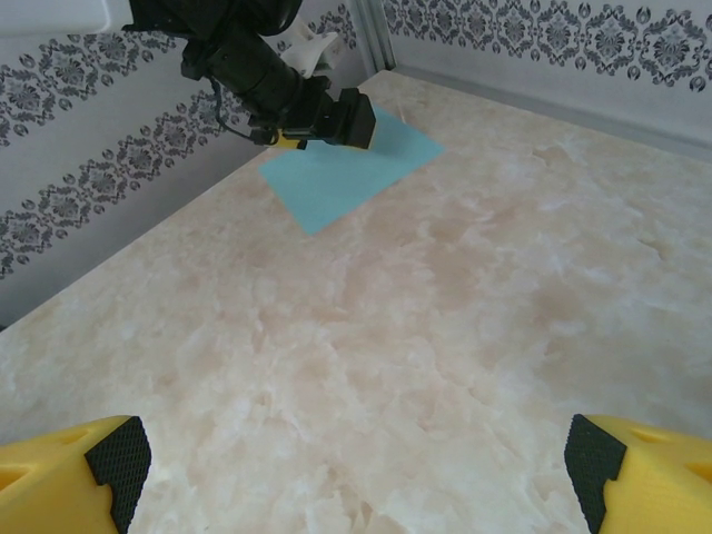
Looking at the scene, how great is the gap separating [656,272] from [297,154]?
467mm

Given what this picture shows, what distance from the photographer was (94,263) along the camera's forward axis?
0.65 metres

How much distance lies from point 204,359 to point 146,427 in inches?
3.10

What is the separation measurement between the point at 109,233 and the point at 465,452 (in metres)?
0.59

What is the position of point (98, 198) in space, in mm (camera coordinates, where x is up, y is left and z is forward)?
(104, 366, 615)

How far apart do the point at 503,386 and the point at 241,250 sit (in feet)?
1.11

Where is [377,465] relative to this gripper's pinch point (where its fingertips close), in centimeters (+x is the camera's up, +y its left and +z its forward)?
(-10.6, -1.5, 22.4)

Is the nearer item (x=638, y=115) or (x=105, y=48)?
(x=638, y=115)

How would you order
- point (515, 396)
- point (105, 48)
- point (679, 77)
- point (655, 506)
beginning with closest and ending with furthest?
point (655, 506)
point (515, 396)
point (679, 77)
point (105, 48)

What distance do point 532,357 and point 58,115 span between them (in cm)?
60.9

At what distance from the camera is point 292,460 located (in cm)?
34.0

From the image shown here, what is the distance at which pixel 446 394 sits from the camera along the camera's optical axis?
33.6cm

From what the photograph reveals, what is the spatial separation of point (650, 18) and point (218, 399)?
53.2cm

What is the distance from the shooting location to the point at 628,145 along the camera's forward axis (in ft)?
1.45

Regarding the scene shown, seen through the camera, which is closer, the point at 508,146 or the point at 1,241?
the point at 508,146

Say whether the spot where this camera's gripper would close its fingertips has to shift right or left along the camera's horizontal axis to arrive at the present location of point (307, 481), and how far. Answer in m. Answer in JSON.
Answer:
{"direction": "left", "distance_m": 0.037}

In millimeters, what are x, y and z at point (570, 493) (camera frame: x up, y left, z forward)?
(-138, -133, 269)

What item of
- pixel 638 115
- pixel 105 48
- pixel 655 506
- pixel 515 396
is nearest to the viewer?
pixel 655 506

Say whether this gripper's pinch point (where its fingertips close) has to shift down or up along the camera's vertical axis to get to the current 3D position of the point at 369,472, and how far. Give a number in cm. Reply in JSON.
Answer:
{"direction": "down", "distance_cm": 11.0}

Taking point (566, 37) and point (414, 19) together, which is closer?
point (566, 37)

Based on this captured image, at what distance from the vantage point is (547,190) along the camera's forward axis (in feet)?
1.44

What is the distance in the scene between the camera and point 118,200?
63.2 centimetres

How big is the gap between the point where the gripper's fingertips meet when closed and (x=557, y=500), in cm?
24.1

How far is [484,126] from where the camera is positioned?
538 millimetres

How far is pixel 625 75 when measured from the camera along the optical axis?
45.2cm

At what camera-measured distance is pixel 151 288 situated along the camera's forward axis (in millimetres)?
537

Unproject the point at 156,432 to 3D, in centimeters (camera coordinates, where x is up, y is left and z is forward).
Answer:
(-14.7, 18.3, 39.8)
